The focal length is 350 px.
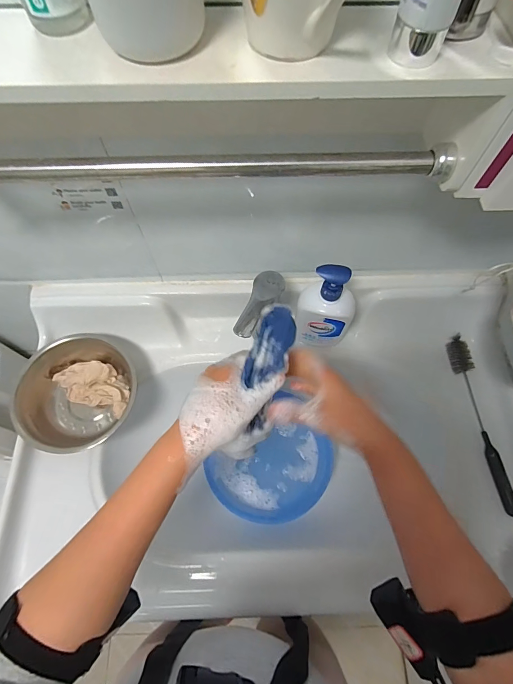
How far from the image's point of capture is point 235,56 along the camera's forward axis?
0.235 m

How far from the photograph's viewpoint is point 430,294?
0.608 meters

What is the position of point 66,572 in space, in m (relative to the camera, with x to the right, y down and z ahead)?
(-0.151, 0.183, 0.277)

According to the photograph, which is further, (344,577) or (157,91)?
(344,577)

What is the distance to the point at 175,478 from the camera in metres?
0.301

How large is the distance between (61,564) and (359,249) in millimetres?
552

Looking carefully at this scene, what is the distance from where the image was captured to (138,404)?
0.610m

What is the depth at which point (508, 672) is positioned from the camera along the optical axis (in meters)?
0.254

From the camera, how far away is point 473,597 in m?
0.270

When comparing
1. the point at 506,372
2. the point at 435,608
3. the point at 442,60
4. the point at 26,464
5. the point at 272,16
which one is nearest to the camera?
the point at 272,16

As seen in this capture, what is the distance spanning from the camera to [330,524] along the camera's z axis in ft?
1.997

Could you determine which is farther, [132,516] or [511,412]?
[511,412]

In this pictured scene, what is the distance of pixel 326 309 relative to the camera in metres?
0.545

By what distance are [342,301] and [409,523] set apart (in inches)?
12.69

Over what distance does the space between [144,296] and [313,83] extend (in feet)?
1.519

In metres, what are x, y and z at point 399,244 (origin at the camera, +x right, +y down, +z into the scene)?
(0.236, -0.161, 0.574)

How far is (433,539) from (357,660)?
1220 millimetres

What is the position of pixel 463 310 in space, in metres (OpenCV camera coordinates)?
(0.366, -0.055, 0.617)

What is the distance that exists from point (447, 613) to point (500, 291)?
0.510 metres

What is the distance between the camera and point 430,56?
23.0 cm

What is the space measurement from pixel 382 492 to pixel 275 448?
1.119ft

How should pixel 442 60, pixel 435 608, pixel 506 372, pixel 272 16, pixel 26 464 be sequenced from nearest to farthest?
pixel 272 16 → pixel 442 60 → pixel 435 608 → pixel 26 464 → pixel 506 372

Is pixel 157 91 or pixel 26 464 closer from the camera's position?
pixel 157 91
